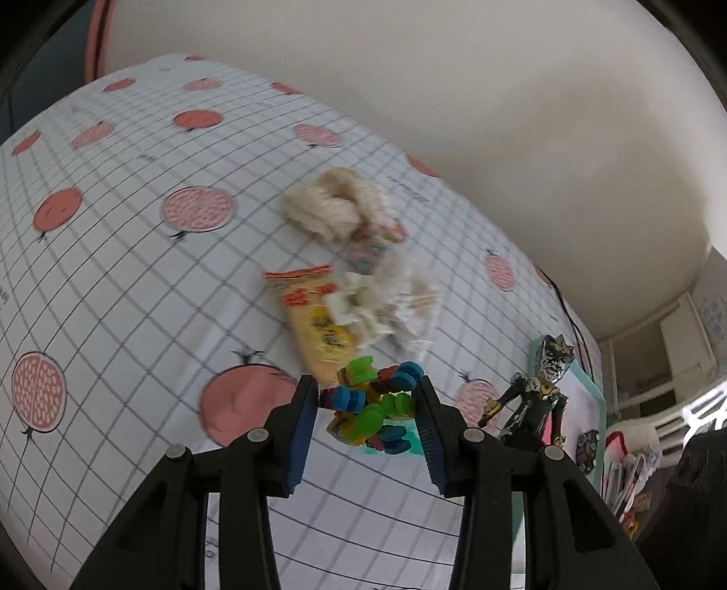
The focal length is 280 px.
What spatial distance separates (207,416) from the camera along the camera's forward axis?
5.84 inches

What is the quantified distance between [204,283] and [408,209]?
0.253m

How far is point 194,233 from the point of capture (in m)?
0.196

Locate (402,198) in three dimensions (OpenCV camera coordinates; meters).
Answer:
(0.051, -0.146, 0.335)

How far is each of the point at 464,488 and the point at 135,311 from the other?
21.6 centimetres

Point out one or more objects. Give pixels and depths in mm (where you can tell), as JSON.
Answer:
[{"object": "cream crocheted cloth", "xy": [331, 208], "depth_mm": 220}, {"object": "yellow snack packet", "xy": [318, 326], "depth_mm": 182}, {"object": "pomegranate-print tablecloth", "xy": [114, 281]}]

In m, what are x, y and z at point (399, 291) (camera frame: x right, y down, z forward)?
(0.026, -0.015, 0.198)

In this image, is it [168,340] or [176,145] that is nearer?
[168,340]

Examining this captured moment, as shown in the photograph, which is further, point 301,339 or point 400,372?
point 301,339

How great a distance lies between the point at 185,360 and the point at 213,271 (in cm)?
7.3

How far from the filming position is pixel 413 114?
0.413m

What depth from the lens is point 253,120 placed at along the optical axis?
0.963ft

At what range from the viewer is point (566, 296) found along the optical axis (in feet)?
1.730

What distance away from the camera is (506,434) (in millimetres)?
127

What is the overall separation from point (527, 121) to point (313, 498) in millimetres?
578

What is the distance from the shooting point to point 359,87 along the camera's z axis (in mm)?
407

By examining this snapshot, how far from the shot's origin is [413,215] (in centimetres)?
32.8

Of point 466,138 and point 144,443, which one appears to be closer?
point 144,443
